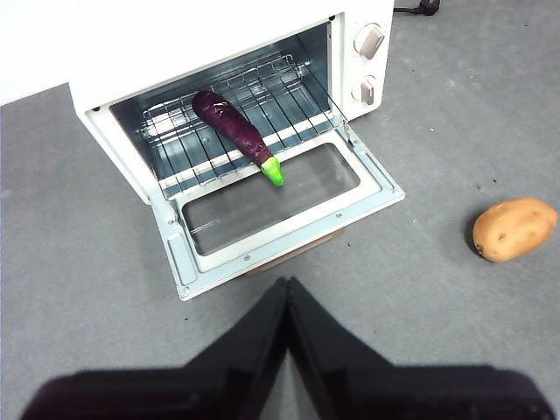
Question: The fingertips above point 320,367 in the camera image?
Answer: Yes.

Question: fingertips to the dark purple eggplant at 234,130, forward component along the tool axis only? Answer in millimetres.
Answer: About 370 mm.

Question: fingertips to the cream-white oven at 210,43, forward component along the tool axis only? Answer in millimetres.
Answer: About 348 mm.

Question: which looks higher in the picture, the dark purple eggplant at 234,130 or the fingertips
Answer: The dark purple eggplant at 234,130 is higher in the picture.

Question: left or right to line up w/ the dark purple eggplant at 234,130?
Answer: Left, as far as I can tell.

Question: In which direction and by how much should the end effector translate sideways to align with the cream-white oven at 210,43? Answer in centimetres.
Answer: Looks like 8.1 cm to the left.

